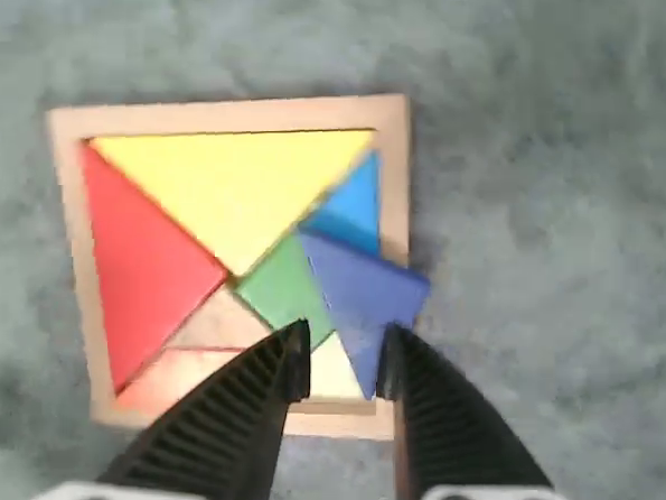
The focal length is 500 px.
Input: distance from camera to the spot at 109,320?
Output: approx. 18.7 cm
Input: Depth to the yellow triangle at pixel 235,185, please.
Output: approx. 16.9 cm
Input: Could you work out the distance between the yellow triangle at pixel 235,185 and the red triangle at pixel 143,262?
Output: approx. 4.4 cm
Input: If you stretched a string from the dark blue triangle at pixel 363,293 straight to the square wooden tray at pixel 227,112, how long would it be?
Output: approx. 7.3 cm
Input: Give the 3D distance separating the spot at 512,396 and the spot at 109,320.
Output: approx. 15.0 cm
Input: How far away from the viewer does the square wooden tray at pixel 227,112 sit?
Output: approx. 16.6 cm
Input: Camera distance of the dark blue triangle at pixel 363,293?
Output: approx. 16.4 cm
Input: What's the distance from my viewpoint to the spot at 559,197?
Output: approx. 16.4 cm
